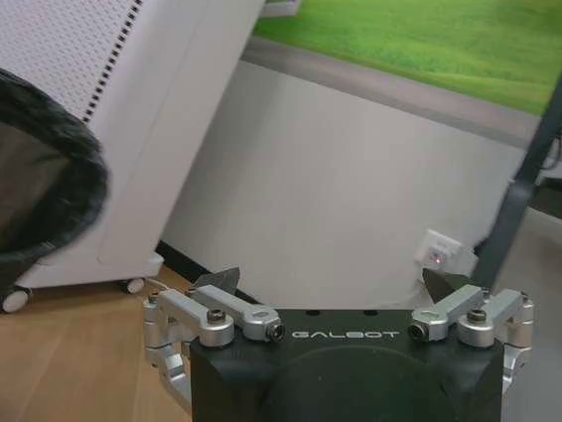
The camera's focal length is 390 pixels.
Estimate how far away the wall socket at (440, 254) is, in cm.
86.2
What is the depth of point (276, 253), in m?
1.07
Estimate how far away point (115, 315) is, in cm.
81.1
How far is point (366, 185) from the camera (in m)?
1.00
